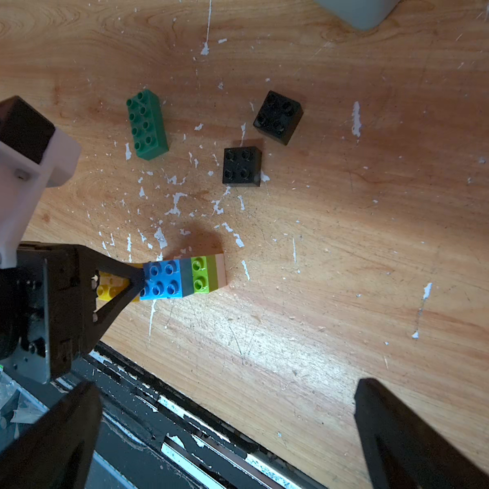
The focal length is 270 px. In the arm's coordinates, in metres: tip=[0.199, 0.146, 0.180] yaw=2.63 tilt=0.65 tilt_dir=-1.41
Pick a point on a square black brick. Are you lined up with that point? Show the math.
Square black brick: at (280, 114)
Where the gripper would land, going straight down: (307, 303)
Offset right in the image ≈ -0.021 m
Offset up in the image ≈ 0.157 m
Image right, in the arm's axes = (cos(yaw), sin(yaw)) = (cos(2.63), sin(2.63)) = (-0.872, 0.490)
Image up, in the arm's axes = (-sin(yaw), cos(yaw)) = (-0.490, -0.872)
Move = offset right × image right + offset up × image up = -0.021 × (-0.872, 0.490) + 0.157 × (-0.490, -0.872) = (-0.059, -0.147) m
Goal = tip + move = (0.199, 0.146) + (-0.059, -0.147) = (0.140, -0.001) m
Distance to move = √((-0.059)² + (-0.147)²) = 0.158 m
Lined up (within 0.02 m)? 0.158 ≥ 0.02, so no
